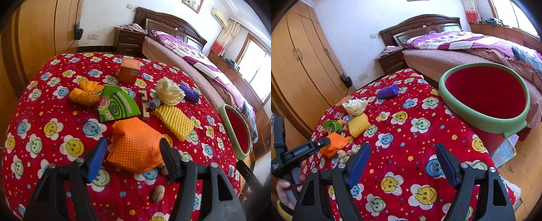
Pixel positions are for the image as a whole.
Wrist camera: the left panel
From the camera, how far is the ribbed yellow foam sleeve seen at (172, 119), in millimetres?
Approx. 184 millimetres.
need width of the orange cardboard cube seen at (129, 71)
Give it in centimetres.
Approx. 4.4 centimetres.
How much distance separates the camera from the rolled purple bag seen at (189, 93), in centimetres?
Approx. 25.9 centimetres.
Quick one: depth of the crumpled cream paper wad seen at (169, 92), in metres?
Approx. 0.180 metres.
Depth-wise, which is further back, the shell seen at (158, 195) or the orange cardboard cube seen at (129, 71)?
The orange cardboard cube.
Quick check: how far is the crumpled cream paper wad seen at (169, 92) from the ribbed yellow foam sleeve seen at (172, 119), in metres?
Approx. 0.049 metres.
